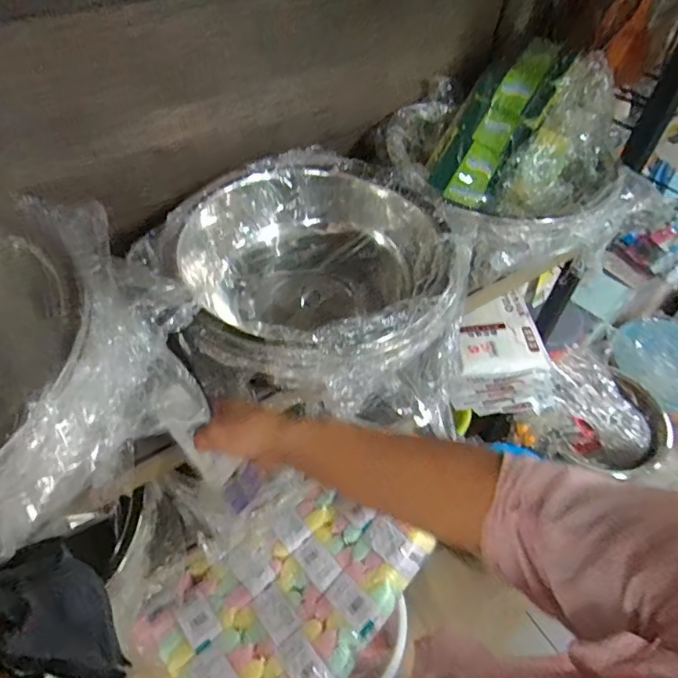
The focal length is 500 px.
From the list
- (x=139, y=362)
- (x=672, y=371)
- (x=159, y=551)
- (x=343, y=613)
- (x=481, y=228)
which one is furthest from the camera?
(x=672, y=371)

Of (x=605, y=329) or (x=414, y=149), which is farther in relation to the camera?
(x=605, y=329)

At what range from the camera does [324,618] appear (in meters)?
0.847

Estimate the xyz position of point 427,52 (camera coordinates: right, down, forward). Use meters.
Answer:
(0.136, -0.442, 0.771)

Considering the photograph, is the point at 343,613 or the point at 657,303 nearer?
the point at 343,613

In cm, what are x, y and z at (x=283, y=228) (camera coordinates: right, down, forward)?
(-7.9, -15.8, 71.6)

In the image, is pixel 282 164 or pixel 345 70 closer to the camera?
pixel 282 164

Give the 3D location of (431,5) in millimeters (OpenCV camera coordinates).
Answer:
(136, -488, 733)

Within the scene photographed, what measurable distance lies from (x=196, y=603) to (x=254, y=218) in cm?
64.9

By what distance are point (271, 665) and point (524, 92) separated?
0.987m

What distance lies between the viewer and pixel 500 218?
0.632m

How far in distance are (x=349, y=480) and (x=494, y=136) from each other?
0.588 m

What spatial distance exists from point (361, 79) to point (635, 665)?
77.6cm

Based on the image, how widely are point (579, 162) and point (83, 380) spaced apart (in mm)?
688

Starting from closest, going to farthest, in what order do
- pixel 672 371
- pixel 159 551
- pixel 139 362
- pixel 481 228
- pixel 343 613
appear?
pixel 139 362 → pixel 481 228 → pixel 159 551 → pixel 343 613 → pixel 672 371

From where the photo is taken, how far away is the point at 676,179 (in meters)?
1.202

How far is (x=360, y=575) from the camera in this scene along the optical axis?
863 millimetres

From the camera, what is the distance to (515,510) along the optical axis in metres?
0.355

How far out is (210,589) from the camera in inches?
34.36

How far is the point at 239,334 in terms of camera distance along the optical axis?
490mm

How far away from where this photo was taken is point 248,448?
1.596 ft

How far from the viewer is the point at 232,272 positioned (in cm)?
70.3

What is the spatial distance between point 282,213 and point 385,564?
1.983 ft
